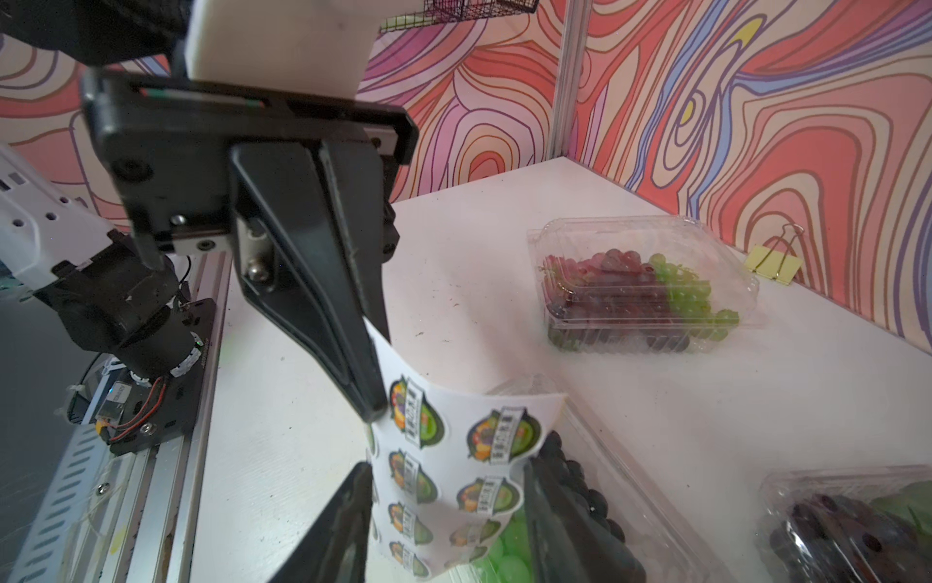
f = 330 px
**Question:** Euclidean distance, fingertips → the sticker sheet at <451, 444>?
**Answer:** about 1.6 cm

